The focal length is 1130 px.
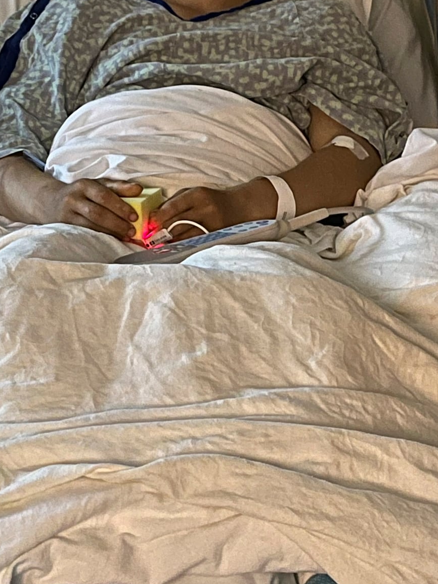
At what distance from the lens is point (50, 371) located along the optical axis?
4.08 feet

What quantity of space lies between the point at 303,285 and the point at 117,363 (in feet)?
0.77

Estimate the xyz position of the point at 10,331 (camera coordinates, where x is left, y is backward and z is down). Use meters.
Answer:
(0.24, -1.27, 0.04)

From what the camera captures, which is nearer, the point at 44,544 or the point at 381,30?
the point at 44,544

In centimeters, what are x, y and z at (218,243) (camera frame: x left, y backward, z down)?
(0, -161, -7)

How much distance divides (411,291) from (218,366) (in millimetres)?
342

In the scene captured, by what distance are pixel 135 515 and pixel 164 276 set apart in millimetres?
336

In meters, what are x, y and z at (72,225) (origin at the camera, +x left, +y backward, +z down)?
(0.21, -1.61, -0.09)

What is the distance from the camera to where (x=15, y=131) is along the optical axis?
6.44 ft

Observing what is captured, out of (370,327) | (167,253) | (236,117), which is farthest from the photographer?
(236,117)

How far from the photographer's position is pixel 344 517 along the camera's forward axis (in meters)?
1.11

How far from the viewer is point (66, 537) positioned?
3.64 ft

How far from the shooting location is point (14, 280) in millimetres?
1320

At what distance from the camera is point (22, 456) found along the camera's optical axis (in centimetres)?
116

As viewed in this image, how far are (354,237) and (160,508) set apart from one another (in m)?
0.69

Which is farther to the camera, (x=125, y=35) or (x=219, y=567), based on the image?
(x=125, y=35)

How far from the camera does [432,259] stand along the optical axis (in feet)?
4.97

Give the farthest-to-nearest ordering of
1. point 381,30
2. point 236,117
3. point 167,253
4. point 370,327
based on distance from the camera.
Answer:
point 381,30 > point 236,117 > point 167,253 > point 370,327

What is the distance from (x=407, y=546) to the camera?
3.62 feet

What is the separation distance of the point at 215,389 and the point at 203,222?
0.54m

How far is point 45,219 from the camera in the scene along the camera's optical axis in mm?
1808

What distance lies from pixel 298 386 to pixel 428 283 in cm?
31

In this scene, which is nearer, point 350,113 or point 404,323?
point 404,323
